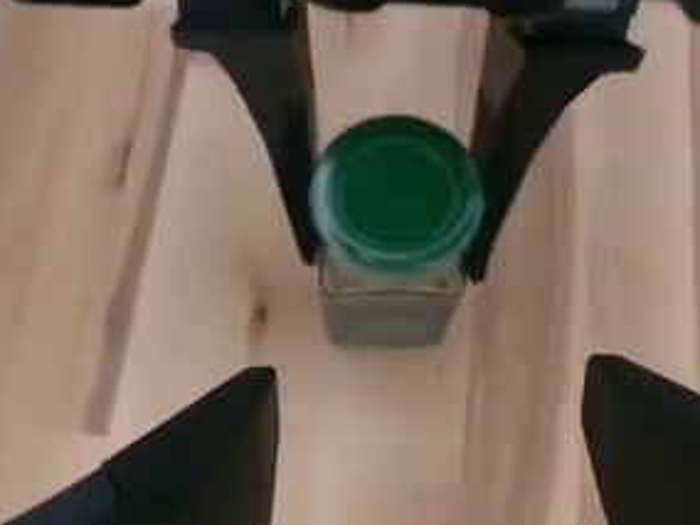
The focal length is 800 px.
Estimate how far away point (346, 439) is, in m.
0.301
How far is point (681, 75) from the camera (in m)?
0.353
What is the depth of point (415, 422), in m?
0.303
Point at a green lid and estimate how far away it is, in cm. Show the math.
Pixel: (393, 191)
Edge pixels: (311, 194), (481, 194)
Size in the image = 481 - 311 = 170 px
Physical size ≈ 4.4 cm
Depth = focal length * physical size / size in the image = 800 * 4.4 / 170 = 20.7 cm
